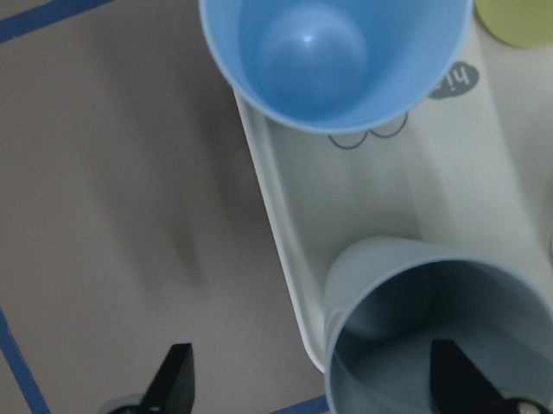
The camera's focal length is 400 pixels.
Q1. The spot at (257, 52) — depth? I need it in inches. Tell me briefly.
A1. Depth: 7.3in.

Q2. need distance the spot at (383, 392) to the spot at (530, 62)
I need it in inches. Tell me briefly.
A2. About 6.7in, straight-line.

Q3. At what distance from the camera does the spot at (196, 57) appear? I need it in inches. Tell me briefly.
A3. Maybe 7.6in.

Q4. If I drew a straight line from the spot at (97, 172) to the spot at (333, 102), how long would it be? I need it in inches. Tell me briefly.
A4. ~4.8in

